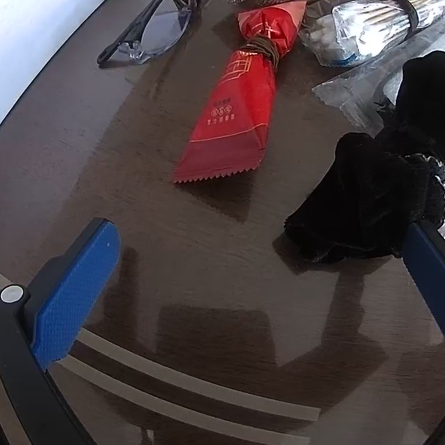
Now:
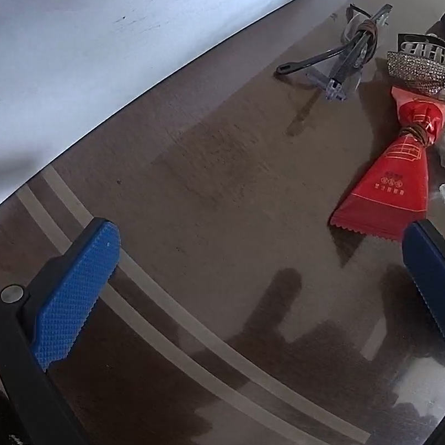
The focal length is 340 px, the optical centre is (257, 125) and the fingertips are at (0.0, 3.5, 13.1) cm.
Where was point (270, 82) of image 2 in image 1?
[98, 75]
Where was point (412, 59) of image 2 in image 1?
out of view
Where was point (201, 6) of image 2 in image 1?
out of view
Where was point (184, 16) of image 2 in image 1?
out of view
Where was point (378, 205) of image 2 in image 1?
[212, 142]
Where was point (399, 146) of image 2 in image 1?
[227, 68]
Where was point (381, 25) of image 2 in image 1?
out of view
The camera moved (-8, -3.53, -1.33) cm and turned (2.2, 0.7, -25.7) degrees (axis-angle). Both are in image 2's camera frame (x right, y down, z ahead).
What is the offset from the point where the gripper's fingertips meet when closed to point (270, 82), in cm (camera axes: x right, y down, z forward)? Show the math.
Same point in image 1: (98, 75)
Lens distortion: too large to triangulate
Depth by eye ≈ 18.6 cm
Right of the camera = (x - centre x) * depth / focal length = (270 - 257) * 18.6 / 340 = 0.7 cm
Down from the camera = (y - centre y) * depth / focal length = (82 - 125) * 18.6 / 340 = -2.4 cm
Offset = (right, down, depth) - fingertips = (0.7, -2.4, 18.6) - (0.0, 3.5, 13.1) = (0.7, -5.9, 5.5) cm
Between the fingers? no
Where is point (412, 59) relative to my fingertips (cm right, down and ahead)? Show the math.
Same point in image 1: out of view, so can't triangulate
Depth by eye ≈ 20.7 cm
Right of the camera ≈ 10.4 cm
Down from the camera ≈ -4.4 cm
Offset = (right, down, depth) - fingertips = (10.4, -4.4, 20.7) - (0.0, 3.5, 13.1) = (10.4, -7.9, 7.6) cm
Between the fingers? no
